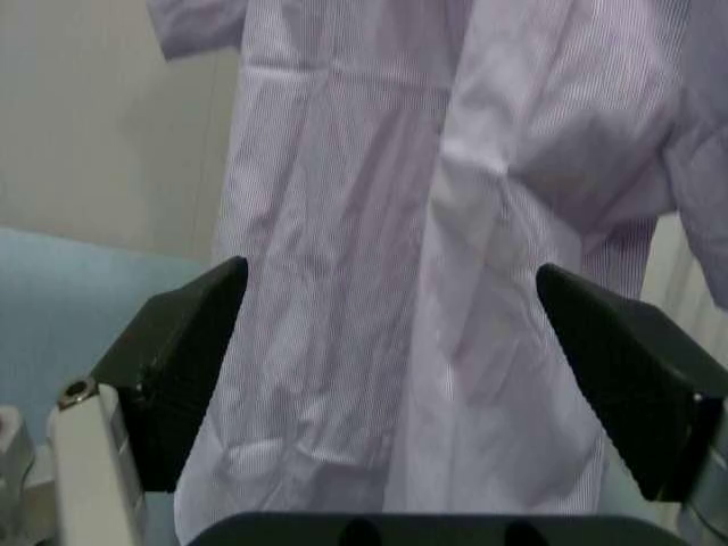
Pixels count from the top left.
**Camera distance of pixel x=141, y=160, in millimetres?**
I'd say 505 mm.

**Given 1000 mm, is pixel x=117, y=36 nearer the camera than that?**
yes

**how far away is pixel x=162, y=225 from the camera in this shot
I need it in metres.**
Around 0.531 m.

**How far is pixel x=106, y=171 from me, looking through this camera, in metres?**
Somewhere near 0.489 m.

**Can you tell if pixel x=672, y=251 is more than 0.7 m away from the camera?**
yes

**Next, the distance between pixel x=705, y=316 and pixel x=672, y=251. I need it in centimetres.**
Straight line: 13.6 cm.

